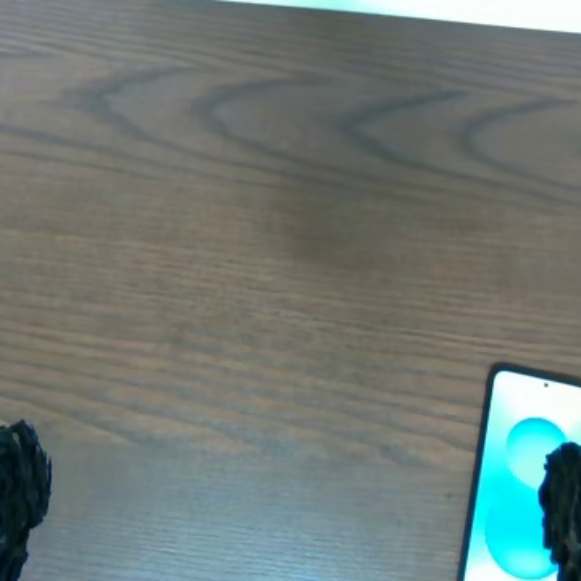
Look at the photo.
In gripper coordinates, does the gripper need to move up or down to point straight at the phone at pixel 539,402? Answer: Down
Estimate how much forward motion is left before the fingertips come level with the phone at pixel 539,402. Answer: 0.215 meters
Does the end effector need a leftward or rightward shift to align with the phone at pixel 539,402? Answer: Right
